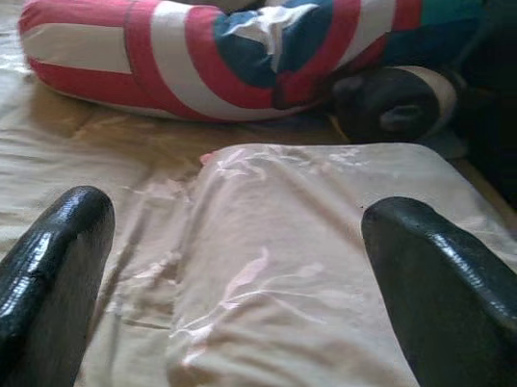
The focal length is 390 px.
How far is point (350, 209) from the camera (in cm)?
46.5
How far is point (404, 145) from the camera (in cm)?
57.5
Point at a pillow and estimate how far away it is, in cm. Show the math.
Position in the image: (149, 57)
Opposite edges: (29, 63), (474, 30)
Span in the image = sqrt((474 - 29)**2 + (63 - 30)**2) = 446 px
True span ~ 82.4 cm
Distance = focal length * true span / span in the image = 390 * 82.4 / 446 = 72.1 cm
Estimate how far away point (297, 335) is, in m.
0.331
